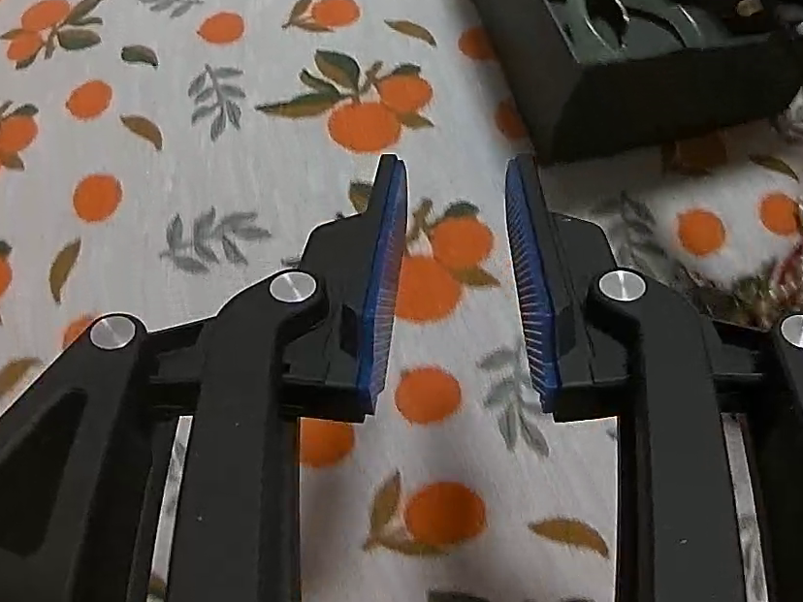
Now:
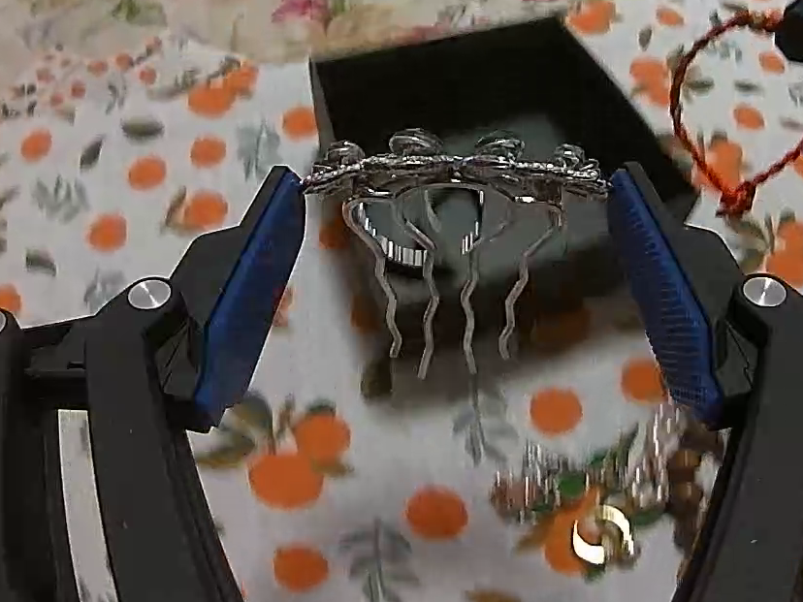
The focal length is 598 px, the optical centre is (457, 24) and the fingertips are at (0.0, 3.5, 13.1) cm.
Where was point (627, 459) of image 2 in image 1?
[768, 290]
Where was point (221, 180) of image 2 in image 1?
out of view
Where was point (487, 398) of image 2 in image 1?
[635, 213]
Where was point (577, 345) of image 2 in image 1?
[718, 171]
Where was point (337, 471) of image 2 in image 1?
[476, 281]
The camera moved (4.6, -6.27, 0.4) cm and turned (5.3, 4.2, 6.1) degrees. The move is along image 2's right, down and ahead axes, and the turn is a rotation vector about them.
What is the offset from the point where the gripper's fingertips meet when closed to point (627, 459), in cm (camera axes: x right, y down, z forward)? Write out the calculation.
Same point in image 1: (768, 290)
Lens distortion: too large to triangulate
Estimated depth ≈ 17.3 cm
Right of the camera ≈ 6.4 cm
Down from the camera ≈ 16.3 cm
From the fingertips = (right, down, depth) − fingertips = (6.4, 16.3, 17.3) − (0.0, 3.5, 13.1) = (6.4, 12.8, 4.2) cm
If I closed now, would that point be between the fingertips? no
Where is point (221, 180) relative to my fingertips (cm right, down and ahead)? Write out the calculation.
Same point in image 1: out of view, so can't triangulate
Estimated depth ≈ 27.0 cm
Right of the camera ≈ -11.6 cm
Down from the camera ≈ 7.7 cm
From the fingertips = (right, down, depth) − fingertips = (-11.6, 7.7, 27.0) − (0.0, 3.5, 13.1) = (-11.6, 4.2, 13.9) cm
If I closed now, would that point be between the fingertips? no
